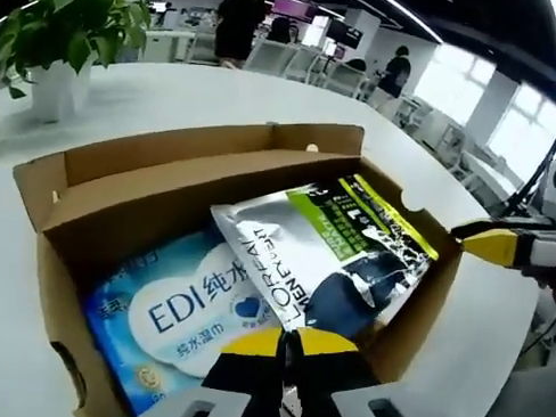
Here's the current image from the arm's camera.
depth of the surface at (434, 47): 396.9 cm
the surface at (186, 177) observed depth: 16.5 cm
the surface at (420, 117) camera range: 398.2 cm
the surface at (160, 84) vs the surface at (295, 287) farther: the surface at (160, 84)
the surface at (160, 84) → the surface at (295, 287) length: 64.9 cm
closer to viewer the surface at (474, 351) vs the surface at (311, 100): the surface at (474, 351)
